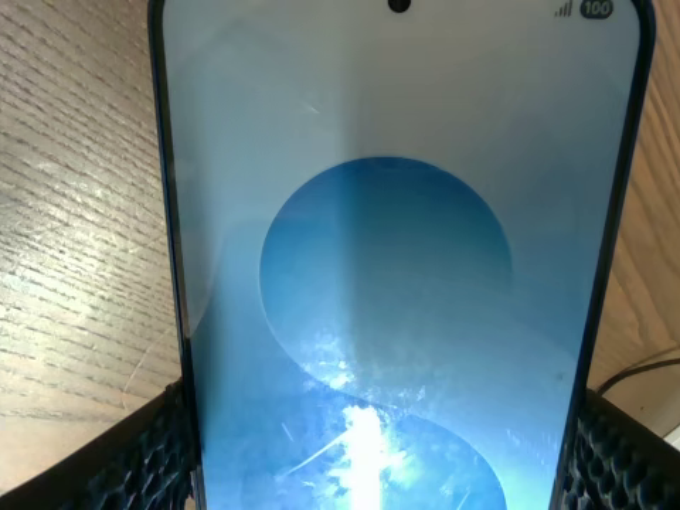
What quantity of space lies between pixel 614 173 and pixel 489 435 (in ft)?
0.175

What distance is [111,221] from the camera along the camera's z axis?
0.561 ft

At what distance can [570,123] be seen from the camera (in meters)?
0.069

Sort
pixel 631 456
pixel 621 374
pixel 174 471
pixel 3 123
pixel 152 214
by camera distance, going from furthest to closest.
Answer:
pixel 621 374, pixel 152 214, pixel 3 123, pixel 174 471, pixel 631 456

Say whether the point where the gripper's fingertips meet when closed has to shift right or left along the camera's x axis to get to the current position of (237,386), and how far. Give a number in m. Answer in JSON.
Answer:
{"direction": "left", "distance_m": 0.027}

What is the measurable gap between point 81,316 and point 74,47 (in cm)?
10.1

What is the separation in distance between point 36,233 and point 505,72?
163mm

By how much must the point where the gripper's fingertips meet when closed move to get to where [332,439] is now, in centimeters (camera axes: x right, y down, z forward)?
(-1.0, 0.2, -0.4)

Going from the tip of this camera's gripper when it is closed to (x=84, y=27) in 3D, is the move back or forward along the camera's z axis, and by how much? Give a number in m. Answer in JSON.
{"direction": "forward", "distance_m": 0.041}

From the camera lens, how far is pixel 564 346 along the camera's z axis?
8.0 cm

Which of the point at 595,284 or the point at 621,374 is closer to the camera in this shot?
the point at 595,284

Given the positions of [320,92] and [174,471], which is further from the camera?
[174,471]

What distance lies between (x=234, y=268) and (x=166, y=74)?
0.107ft

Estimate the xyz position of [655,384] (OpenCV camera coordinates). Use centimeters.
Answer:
(27.8, 11.5, 37.9)

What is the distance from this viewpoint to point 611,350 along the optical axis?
322mm

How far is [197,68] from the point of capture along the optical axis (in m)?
0.073

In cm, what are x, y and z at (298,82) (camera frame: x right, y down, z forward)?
(-0.6, -2.7, 7.2)

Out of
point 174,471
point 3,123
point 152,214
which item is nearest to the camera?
point 174,471

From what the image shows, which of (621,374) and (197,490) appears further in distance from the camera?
(621,374)

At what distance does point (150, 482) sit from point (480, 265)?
0.070 metres

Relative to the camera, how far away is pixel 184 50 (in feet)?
0.239

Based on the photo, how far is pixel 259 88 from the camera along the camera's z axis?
73 millimetres

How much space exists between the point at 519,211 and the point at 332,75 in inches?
1.46

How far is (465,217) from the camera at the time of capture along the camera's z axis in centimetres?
7.5

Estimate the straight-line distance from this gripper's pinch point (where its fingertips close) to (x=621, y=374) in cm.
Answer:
33.9

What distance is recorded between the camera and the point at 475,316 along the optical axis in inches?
3.16

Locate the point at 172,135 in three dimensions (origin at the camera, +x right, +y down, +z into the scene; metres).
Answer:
(-0.027, -0.019, 0.077)
